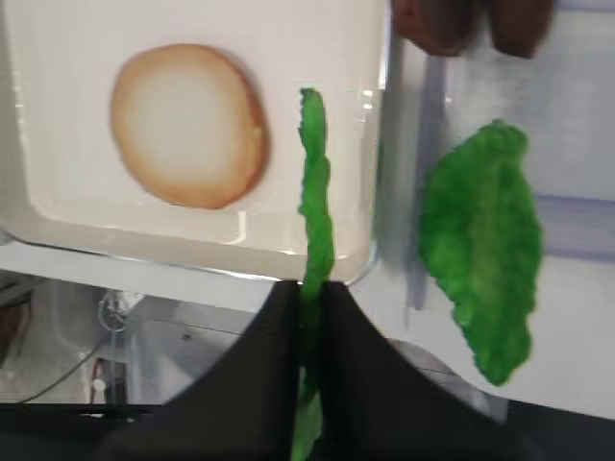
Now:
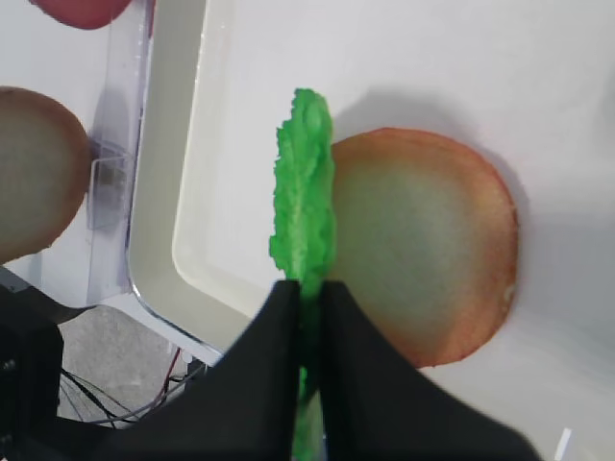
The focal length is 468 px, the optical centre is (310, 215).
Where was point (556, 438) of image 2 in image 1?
hidden
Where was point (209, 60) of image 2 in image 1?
[27, 33]
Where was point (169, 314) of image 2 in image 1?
[39, 240]
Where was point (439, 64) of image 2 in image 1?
[186, 0]
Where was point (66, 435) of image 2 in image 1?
out of view
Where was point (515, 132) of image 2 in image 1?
[242, 34]
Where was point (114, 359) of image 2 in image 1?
hidden
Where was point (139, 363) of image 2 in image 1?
hidden
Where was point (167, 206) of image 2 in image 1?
[17, 157]
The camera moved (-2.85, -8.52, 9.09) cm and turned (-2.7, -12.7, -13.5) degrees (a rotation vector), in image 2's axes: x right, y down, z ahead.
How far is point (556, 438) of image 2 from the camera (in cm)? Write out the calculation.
In image 1: hidden, so can't triangulate
Estimated depth: about 18.9 cm
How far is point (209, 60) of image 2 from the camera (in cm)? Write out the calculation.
In image 1: (27, 33)
Lens distortion: small
Corrected for the turn = (27, 33) rotated by (2.7, 12.7, 13.5) degrees = (196, -21)
Shift in y = -21 - 60 = -81 px
Pixels from centre = -21 - 215 = -236 px
Depth = (focal length * move down - pixels from centre * move ahead) / shift = (468 * (-8.52) - (-236) * 9.09) / (-81) = (-3987.36 - (-2145.24)) / (-81) = -1842.12 / (-81) = 22.7 cm
